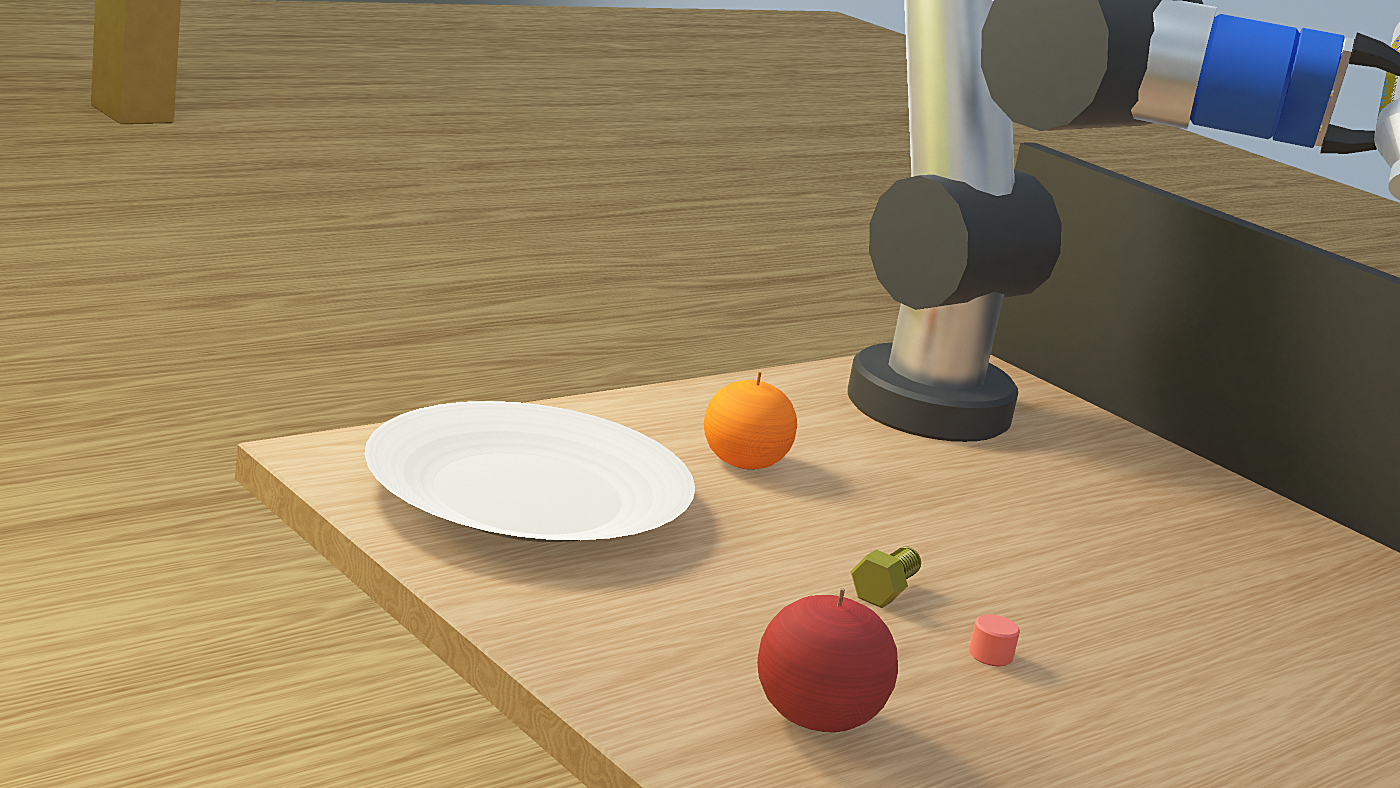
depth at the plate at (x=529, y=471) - 1.32 m
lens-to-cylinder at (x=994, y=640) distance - 1.16 m
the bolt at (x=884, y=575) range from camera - 1.21 m
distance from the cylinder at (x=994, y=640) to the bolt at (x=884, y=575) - 0.09 m
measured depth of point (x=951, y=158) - 1.47 m
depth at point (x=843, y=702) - 1.02 m
